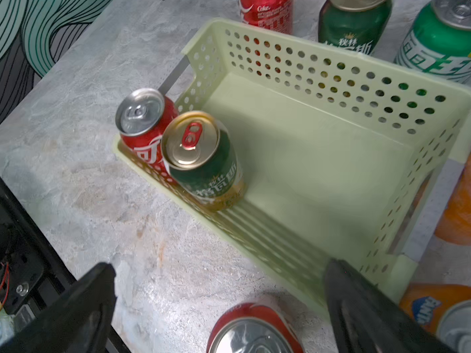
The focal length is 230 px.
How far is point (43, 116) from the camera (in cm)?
47.8
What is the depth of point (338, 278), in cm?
7.7
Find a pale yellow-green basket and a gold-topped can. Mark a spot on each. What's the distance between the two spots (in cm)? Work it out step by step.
Pale yellow-green basket: at (346, 127), depth ≈ 29.0 cm
Gold-topped can: at (197, 150), depth ≈ 19.7 cm
Gap across the image ≈ 18.7 cm
Depth gap = 29.0 - 19.7 = 9.3 cm
Distance = √(gap across the image² + depth gap²) = √(18.7² + 9.3²) = 20.9 cm
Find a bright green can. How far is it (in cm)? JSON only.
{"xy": [463, 25], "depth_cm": 18.1}
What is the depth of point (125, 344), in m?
0.258
